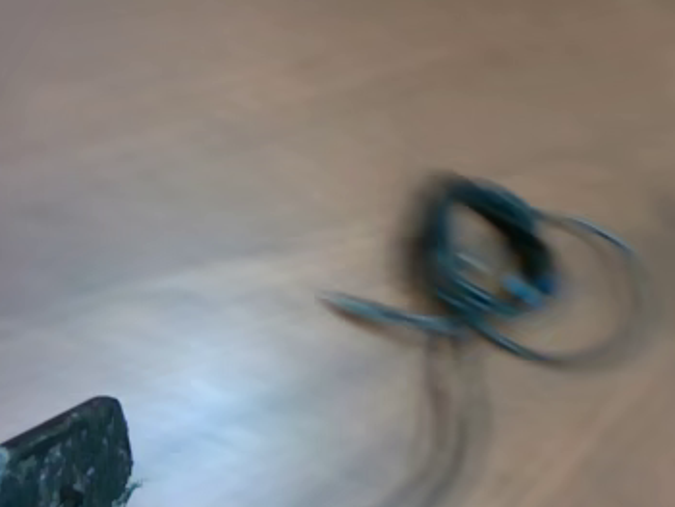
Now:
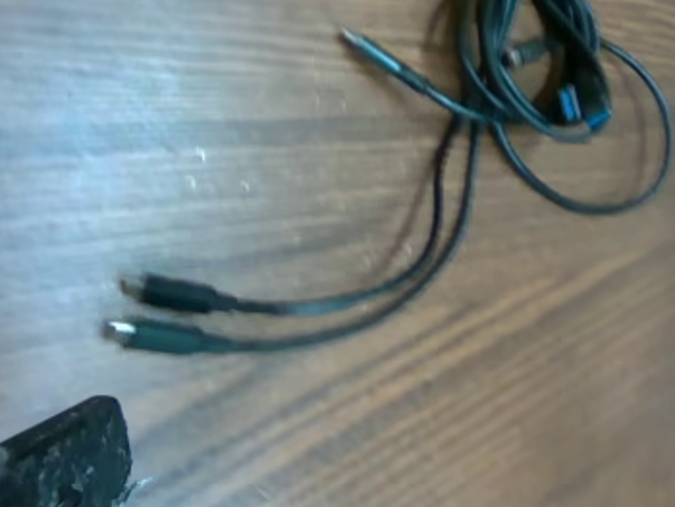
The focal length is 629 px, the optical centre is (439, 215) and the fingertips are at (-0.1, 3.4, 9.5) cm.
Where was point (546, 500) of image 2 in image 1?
out of view
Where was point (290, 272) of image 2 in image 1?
[336, 505]
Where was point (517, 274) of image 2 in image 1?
[537, 437]
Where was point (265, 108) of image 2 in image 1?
[275, 378]
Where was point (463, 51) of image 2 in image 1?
[419, 275]
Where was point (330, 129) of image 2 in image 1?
[332, 374]
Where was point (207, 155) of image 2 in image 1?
[240, 430]
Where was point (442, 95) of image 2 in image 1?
[413, 315]
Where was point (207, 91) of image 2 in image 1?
[227, 380]
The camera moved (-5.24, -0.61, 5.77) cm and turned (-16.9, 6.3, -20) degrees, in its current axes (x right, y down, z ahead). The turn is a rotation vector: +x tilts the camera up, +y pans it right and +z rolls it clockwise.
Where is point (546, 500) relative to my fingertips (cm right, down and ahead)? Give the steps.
In image 1: out of view, so can't triangulate
Estimated depth ≈ 32.9 cm
Right of the camera = (x - centre x) × depth / focal length = (546 - 439) × 32.9 / 629 = 5.6 cm
Down from the camera = (y - centre y) × depth / focal length = (500 - 215) × 32.9 / 629 = 14.9 cm
From the fingertips = (right, down, depth) - fingertips = (5.6, 14.9, 32.9) - (-0.1, 3.4, 9.5) = (5.7, 11.5, 23.4) cm
Between the fingers? no
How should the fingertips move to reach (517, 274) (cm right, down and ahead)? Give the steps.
In image 1: (537, 437)
Lens distortion: small
With the camera's turn undone = (537, 437) rotated by (16.9, -6.3, 20) degrees = (419, 252)
Shift in x = 419 - 517 = -98 px
Pixels from centre = 419 - 439 = -20 px
Depth = (focal length × move right - pixels from centre × move ahead) / shift = (629 × (-5.24) - (-20) × 5.77) / (-98) = (-3295.96 - (-115.4)) / (-98) = -3180.56 / (-98) = 32.5 cm
Right of the camera = (x - centre x) × depth / focal length = (517 - 439) × 32.5 / 629 = 4.0 cm
Down from the camera = (y - centre y) × depth / focal length = (274 - 215) × 32.5 / 629 = 3.0 cm
From the fingertips = (right, down, depth) - fingertips = (4.0, 3.0, 32.5) - (-0.1, 3.4, 9.5) = (4.1, -0.4, 23.0) cm
Between the fingers? no
